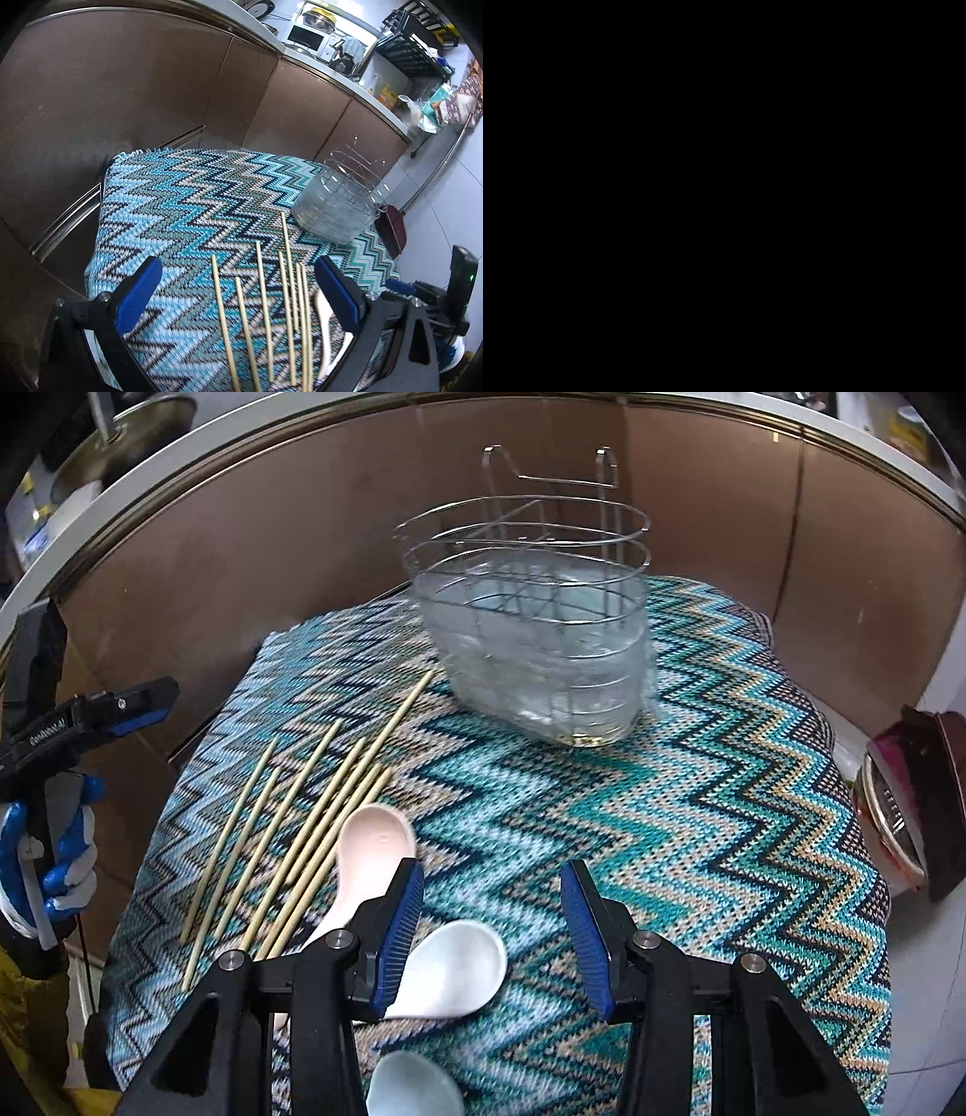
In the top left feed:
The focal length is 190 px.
Prompt: In this picture, how far from the camera is the chopsticks @ x=266, y=308?
Response: 197 mm

Prompt: Does the spot at pixel x=201, y=109 appear closer to the camera than the spot at pixel x=125, y=227 in this picture?
Response: No

Prompt: If you measured straight from the chopsticks @ x=266, y=308 to the spot at pixel x=230, y=156 with a ruler, what would you get?
Response: 291 mm

